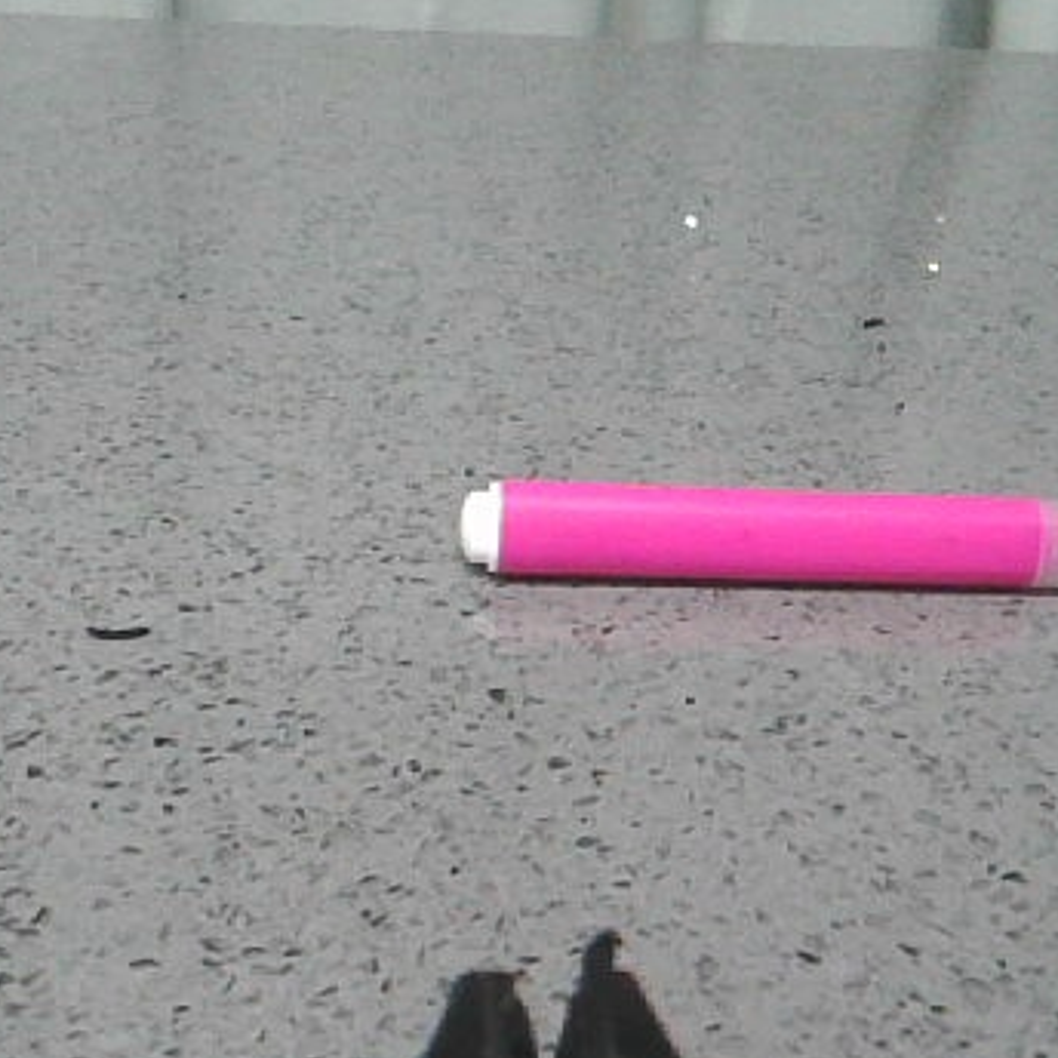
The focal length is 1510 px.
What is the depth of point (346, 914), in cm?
18.9
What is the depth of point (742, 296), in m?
0.367
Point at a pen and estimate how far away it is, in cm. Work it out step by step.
Location: (856, 539)
Edges: (850, 586), (853, 494)
Span in the image = √((853 - 850)² + (586 - 494)²) = 92 px
Actual span ≈ 1.5 cm
Depth = focal length · actual span / span in the image = 1510 · 1.5 / 92 = 24.6 cm
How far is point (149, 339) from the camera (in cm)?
32.8
